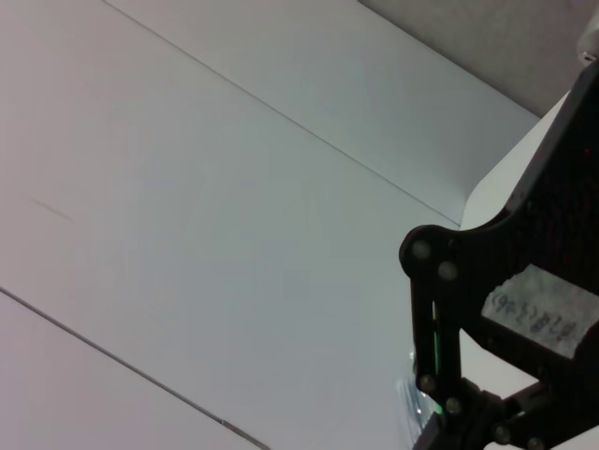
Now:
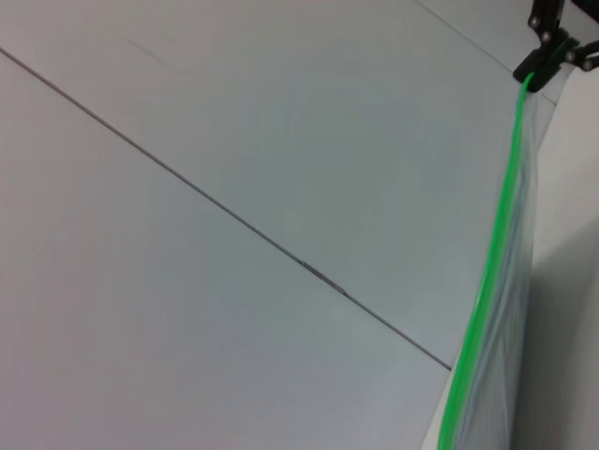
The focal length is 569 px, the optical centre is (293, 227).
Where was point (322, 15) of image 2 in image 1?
[230, 156]
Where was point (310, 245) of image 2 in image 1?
[230, 397]
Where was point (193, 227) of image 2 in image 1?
[98, 393]
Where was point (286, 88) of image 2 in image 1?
[198, 230]
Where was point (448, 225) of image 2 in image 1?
[373, 357]
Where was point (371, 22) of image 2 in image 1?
[278, 159]
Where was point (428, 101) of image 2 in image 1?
[340, 232]
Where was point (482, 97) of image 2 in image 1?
[391, 224]
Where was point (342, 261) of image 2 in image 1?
[266, 411]
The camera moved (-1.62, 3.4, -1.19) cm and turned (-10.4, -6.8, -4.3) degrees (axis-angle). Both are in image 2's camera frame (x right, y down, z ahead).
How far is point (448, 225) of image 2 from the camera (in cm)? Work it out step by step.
Same point in image 1: (373, 357)
Lens distortion: small
Corrected for the turn = (373, 357) rotated by (10.4, 6.8, 4.3) degrees = (434, 261)
Shift in y = 261 - 225 = 36 px
Pixels from centre = 261 - 227 = 34 px
Depth = (focal length * move down - pixels from centre * move ahead) / shift = (569 * 3.4 - 34 * (-1.19)) / 36 = (1934.6 - (-40.46)) / 36 = 1975.06 / 36 = 54.9 cm
